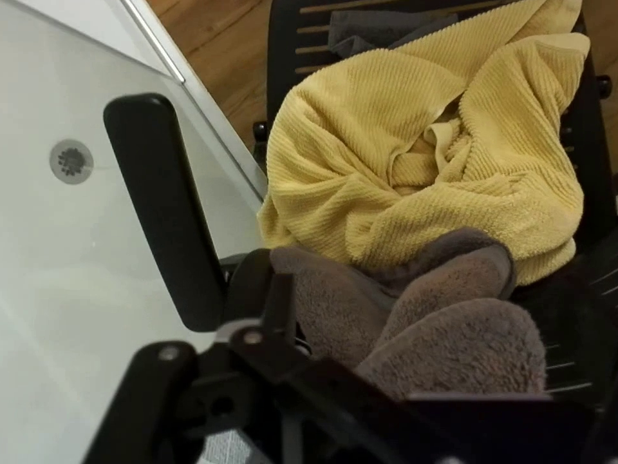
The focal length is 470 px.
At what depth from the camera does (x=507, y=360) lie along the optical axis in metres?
0.204

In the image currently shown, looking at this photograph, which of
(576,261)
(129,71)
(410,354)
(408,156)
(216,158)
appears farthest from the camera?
(216,158)

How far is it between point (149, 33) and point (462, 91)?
82.4cm

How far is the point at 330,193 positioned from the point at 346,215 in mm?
33

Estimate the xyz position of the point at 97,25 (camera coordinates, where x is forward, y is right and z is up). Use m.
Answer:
(1.140, -0.492, 0.483)

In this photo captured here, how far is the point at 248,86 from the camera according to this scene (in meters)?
1.164

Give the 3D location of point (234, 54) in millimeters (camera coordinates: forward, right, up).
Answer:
(1160, -180, 430)

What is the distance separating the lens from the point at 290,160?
0.588 m

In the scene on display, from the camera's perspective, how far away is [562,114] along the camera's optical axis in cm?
62.4

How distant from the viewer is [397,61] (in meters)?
0.593

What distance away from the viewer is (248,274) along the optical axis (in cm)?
45.3

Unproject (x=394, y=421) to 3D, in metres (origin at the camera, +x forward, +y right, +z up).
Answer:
(0.079, 0.014, -0.032)

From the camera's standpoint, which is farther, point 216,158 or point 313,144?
point 216,158

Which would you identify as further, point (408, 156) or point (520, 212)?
point (408, 156)

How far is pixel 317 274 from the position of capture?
41.5 centimetres

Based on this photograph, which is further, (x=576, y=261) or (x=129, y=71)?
(x=129, y=71)

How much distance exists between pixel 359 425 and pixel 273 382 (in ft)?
0.078

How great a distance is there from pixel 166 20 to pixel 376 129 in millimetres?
808

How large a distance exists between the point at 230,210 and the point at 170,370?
1.080 meters

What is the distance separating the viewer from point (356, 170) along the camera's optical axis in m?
0.589

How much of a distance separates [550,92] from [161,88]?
72.4 cm

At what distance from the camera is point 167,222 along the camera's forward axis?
390mm

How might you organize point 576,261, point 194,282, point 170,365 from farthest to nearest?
point 576,261, point 194,282, point 170,365
